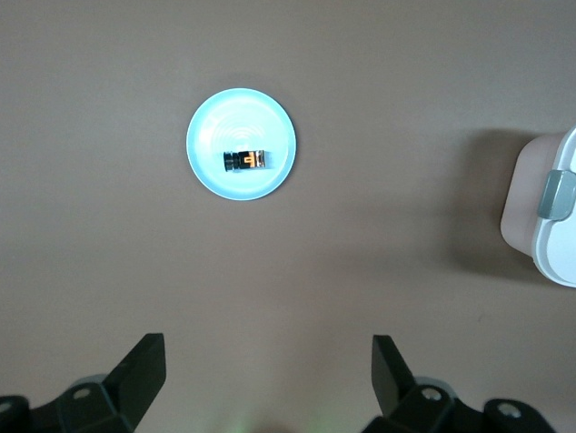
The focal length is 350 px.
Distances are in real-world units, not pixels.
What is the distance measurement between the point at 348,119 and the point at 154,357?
0.54 metres

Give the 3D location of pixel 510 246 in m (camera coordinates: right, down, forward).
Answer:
(0.401, 0.053, 0.626)

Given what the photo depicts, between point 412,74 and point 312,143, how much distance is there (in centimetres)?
20.1

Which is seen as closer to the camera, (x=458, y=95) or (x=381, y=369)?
(x=381, y=369)

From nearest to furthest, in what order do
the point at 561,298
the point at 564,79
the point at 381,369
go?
1. the point at 381,369
2. the point at 564,79
3. the point at 561,298

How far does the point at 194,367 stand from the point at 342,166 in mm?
477

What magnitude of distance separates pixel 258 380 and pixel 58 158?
55.3 centimetres

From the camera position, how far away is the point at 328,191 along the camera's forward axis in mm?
621

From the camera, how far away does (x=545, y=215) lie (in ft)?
1.52

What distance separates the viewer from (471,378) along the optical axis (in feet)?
2.19

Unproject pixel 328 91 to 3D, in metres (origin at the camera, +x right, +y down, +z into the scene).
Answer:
(0.068, -0.210, 0.595)

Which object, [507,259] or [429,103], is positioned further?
[507,259]

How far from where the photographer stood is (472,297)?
643mm

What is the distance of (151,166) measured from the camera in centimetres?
62.3

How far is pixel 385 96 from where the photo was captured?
593mm

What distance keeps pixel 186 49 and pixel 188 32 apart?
2.7 cm

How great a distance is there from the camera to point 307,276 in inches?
25.44

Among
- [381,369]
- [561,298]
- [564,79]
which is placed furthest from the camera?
[561,298]

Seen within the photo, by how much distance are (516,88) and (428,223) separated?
0.27 meters

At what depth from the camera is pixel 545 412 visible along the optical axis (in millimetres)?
676

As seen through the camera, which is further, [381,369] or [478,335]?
[478,335]

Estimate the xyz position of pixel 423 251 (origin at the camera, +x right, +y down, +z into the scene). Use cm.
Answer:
(24.6, 6.3, 63.3)

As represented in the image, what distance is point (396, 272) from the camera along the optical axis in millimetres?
640
